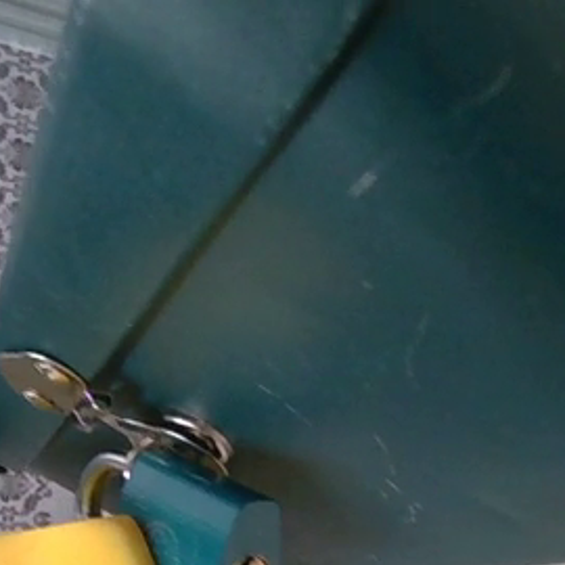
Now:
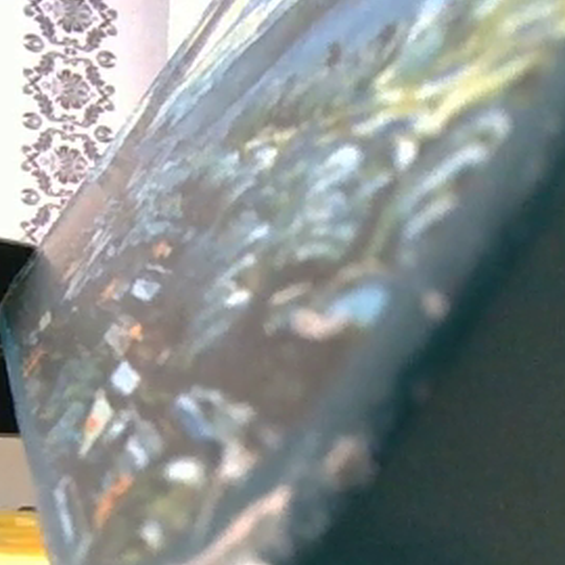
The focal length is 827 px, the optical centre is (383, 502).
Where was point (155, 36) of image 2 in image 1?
hidden
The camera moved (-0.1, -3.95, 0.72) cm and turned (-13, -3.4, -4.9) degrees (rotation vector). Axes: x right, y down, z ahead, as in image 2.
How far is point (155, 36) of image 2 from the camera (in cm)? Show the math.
Match in image 1: hidden, so can't triangulate
Estimated depth: about 69.3 cm
